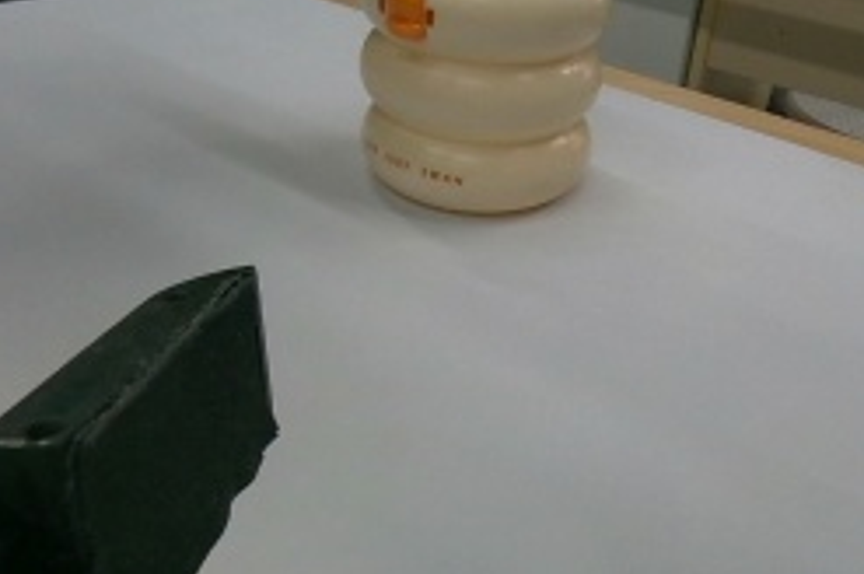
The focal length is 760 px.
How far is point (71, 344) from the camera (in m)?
0.231
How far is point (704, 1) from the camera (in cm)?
145.8
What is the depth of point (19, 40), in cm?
45.2
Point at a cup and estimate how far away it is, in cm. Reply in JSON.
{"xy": [484, 71], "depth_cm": 29.0}
